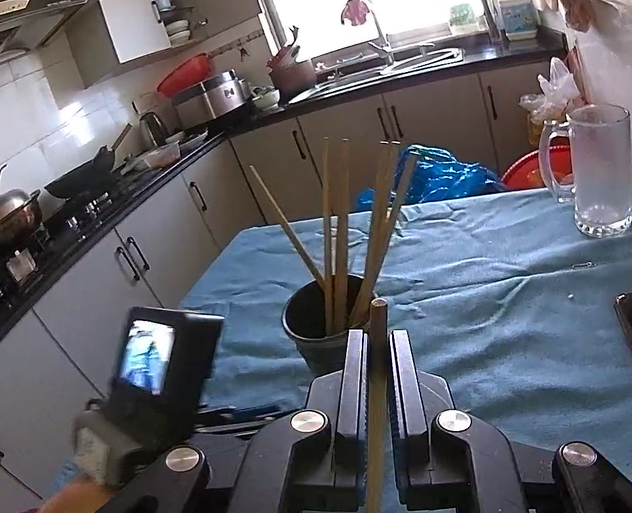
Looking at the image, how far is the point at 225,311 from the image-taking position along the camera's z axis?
579 millimetres

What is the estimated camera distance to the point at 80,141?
1.584m

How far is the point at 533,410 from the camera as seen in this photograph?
0.915 ft

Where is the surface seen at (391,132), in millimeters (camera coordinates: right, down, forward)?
(285, -476, 1478)

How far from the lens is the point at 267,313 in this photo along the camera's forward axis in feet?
1.759

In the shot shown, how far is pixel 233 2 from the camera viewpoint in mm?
1857

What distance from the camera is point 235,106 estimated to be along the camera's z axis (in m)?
1.708

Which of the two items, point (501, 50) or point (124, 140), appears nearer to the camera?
point (501, 50)

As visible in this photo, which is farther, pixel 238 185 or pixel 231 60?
pixel 231 60

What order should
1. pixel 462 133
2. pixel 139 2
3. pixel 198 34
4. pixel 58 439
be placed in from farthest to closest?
pixel 198 34 > pixel 139 2 > pixel 462 133 > pixel 58 439

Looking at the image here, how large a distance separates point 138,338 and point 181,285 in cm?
123.6

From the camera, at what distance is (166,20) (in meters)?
1.824

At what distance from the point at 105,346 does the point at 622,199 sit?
129.1cm

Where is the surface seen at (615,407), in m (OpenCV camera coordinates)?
(0.235, 0.127, 0.241)

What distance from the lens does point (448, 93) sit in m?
1.315

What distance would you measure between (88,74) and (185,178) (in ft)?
2.586

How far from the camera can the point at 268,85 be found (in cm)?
205.8

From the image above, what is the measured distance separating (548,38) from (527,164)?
81.2 centimetres

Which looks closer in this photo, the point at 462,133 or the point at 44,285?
the point at 44,285

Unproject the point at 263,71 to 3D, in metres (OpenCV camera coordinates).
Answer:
(-0.309, -1.004, 2.030)

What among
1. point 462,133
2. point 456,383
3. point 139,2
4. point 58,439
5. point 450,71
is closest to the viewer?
point 456,383

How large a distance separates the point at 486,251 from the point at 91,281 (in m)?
1.082

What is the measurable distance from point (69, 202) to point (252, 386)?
4.367ft
